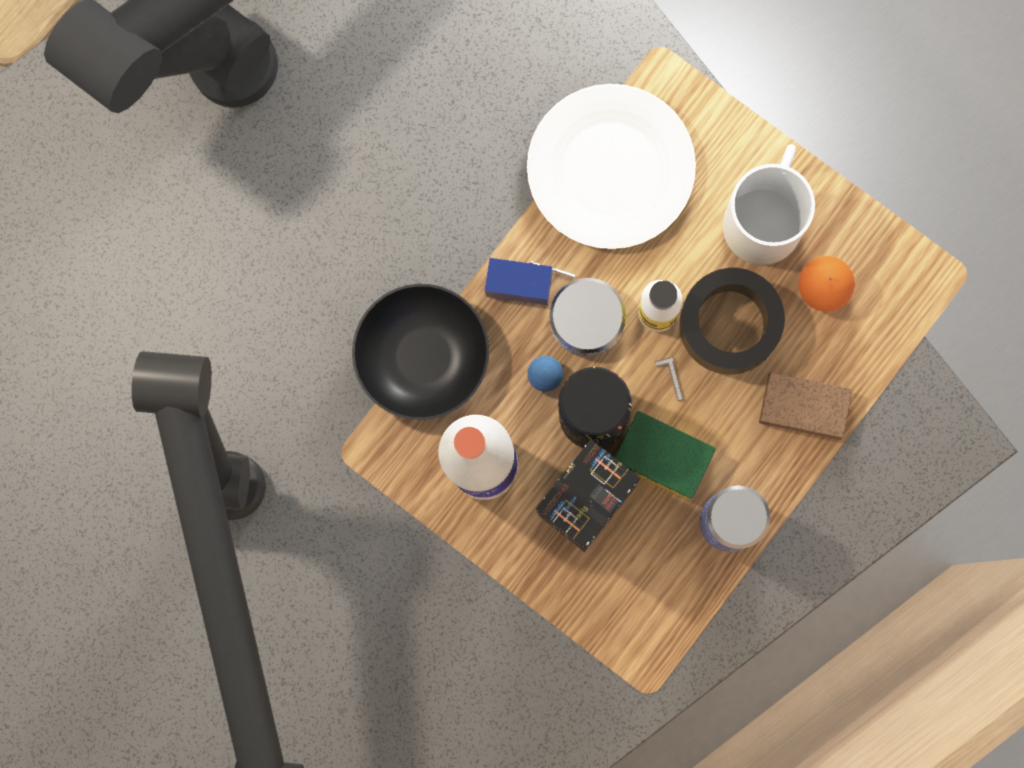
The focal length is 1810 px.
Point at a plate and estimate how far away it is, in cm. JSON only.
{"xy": [611, 166], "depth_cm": 205.4}
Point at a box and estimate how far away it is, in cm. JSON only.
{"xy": [805, 406], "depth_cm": 199.3}
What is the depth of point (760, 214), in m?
2.042
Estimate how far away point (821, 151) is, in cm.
289.5
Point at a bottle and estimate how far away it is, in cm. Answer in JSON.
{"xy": [478, 457], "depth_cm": 174.9}
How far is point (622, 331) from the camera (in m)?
2.009
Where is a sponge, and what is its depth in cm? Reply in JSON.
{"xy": [664, 455], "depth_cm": 197.9}
